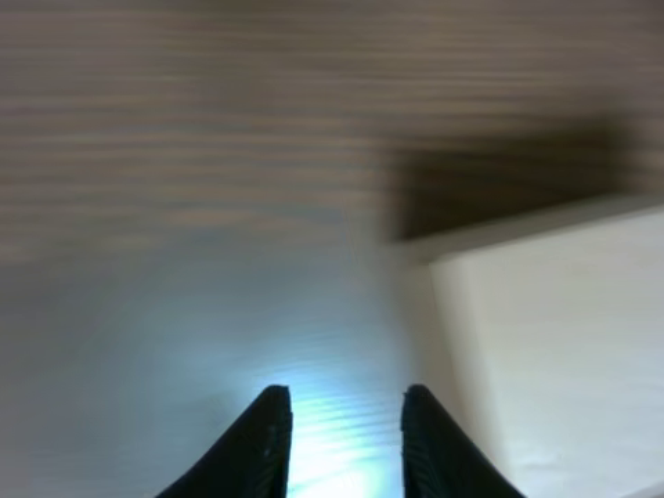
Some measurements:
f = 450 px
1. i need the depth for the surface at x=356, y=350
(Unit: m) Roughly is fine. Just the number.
0.32
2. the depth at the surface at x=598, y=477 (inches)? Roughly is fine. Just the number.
9
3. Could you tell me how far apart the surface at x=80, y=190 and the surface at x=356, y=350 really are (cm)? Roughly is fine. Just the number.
21
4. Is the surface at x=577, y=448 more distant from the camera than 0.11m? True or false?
true
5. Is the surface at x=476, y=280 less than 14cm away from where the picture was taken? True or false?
false
